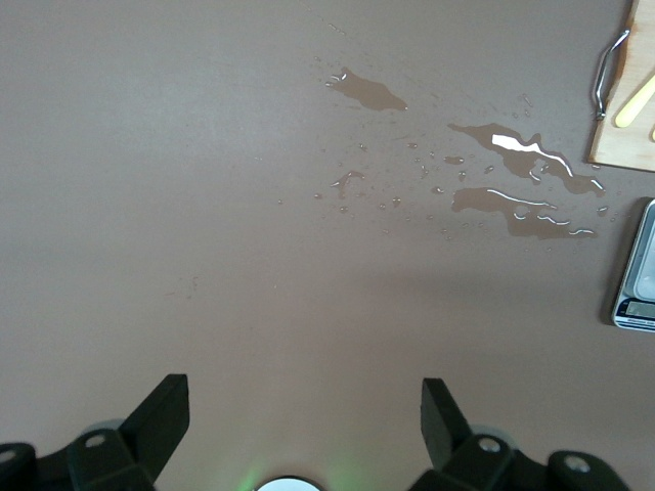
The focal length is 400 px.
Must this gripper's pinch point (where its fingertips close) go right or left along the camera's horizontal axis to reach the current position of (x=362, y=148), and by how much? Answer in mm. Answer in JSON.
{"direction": "right", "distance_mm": 57}

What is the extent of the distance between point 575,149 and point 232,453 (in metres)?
0.744

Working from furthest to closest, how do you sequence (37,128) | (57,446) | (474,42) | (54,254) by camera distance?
(57,446) → (54,254) → (37,128) → (474,42)

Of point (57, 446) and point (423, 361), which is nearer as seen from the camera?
point (423, 361)

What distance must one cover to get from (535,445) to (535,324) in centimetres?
22.6

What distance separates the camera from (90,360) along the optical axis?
2.182 feet

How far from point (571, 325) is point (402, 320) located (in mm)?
271

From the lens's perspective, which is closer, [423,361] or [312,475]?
[423,361]

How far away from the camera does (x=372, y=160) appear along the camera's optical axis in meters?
0.581

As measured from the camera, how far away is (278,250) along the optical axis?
61.5cm

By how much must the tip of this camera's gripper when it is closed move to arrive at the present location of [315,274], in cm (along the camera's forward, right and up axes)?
(45.8, -1.3, 2.4)

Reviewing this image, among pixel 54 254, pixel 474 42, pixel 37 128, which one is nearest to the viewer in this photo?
pixel 474 42

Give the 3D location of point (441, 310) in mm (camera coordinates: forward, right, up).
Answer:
(631, 176, -96)

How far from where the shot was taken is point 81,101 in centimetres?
57.1

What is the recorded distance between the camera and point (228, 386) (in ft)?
2.197

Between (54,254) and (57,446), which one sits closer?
(54,254)

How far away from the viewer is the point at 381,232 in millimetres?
605

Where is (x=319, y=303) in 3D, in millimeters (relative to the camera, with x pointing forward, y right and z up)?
(633, -17, -85)

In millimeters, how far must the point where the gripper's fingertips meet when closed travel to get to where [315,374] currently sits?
518

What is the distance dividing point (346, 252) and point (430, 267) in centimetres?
13.2

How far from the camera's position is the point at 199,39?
54.9cm

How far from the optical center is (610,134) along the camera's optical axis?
55.0cm

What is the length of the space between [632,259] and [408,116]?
0.394 m

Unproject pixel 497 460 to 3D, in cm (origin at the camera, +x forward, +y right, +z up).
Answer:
(9.8, 4.2, -5.3)

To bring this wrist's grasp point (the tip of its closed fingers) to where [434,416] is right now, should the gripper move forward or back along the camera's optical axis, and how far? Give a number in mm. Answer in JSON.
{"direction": "back", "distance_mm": 32}

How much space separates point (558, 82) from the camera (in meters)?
0.551

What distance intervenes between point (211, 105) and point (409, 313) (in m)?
0.434
